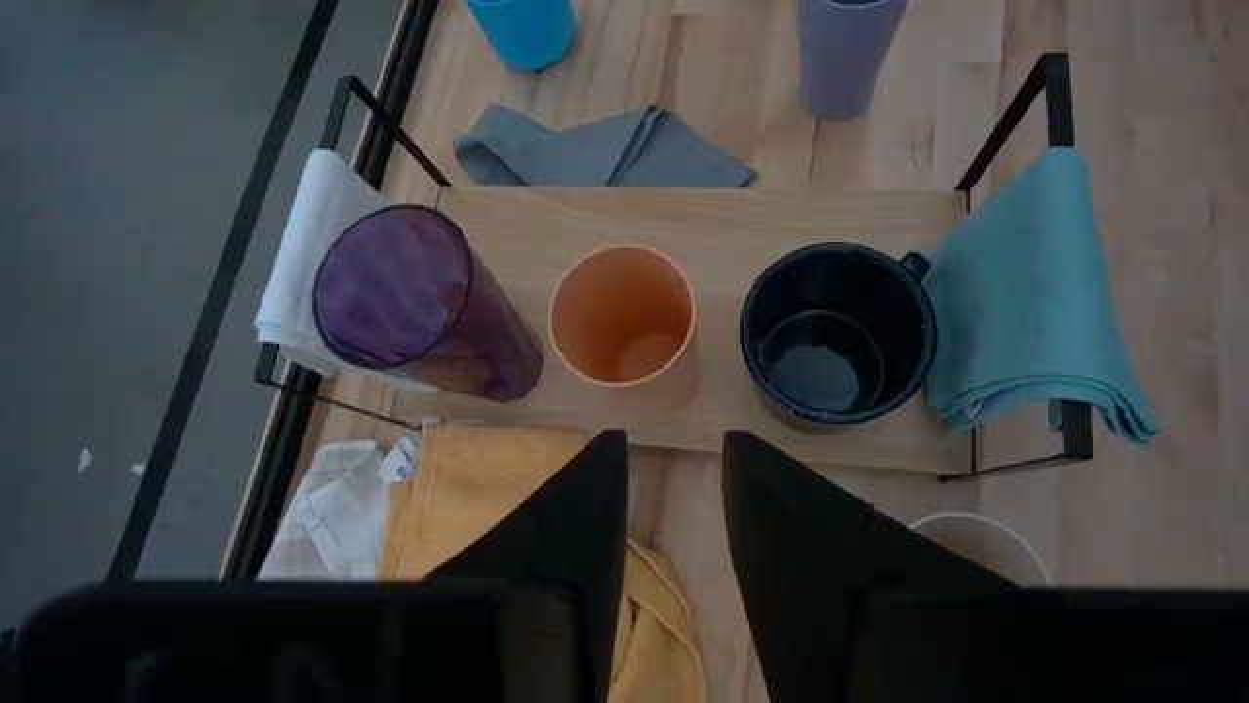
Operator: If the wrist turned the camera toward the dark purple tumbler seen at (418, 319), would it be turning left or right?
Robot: left
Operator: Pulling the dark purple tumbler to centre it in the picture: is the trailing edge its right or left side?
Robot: left
